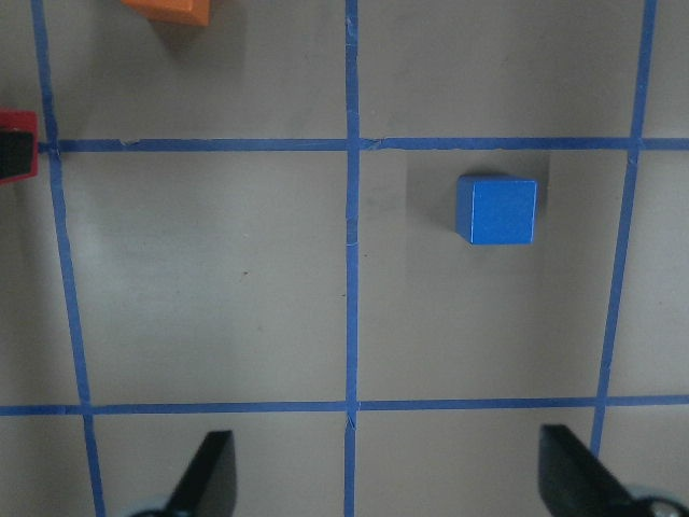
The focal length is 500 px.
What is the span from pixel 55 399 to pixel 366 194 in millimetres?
339

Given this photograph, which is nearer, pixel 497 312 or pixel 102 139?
pixel 102 139

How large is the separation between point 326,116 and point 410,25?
96 millimetres

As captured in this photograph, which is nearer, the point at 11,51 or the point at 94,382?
the point at 11,51

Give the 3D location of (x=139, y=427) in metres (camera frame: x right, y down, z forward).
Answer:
(-0.193, 0.157, 0.466)

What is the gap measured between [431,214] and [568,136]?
0.427 feet

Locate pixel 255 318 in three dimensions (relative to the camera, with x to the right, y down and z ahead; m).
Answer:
(-0.081, 0.053, 0.445)

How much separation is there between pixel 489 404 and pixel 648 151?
26.2cm

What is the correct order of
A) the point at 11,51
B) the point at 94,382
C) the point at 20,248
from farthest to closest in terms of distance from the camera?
the point at 94,382, the point at 20,248, the point at 11,51

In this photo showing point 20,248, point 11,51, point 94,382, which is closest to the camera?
point 11,51

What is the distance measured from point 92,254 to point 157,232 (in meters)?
0.06

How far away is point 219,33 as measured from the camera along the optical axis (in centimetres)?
39.1

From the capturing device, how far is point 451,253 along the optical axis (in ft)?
1.43

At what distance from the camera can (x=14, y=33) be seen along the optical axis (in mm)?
387

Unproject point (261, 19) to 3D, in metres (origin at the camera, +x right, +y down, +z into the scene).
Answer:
(-0.067, -0.186, 0.389)

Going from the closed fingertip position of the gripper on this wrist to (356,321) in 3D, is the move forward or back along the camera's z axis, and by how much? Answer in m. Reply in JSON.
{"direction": "forward", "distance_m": 0.288}

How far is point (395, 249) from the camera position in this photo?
434mm

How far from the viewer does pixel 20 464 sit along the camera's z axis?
47.2 cm

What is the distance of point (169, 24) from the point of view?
1.273ft

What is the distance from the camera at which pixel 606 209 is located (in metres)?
0.43

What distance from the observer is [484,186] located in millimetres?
374

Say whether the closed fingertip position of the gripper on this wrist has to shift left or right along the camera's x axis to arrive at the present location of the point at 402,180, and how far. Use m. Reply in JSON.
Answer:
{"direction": "right", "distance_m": 0.035}

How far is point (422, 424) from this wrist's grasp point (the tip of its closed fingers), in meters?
0.33

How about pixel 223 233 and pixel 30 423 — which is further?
pixel 30 423

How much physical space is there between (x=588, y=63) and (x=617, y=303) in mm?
209

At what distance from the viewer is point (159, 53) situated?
0.39m

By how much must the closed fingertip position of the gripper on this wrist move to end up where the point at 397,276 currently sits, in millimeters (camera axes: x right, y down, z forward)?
(33, -42, 279)
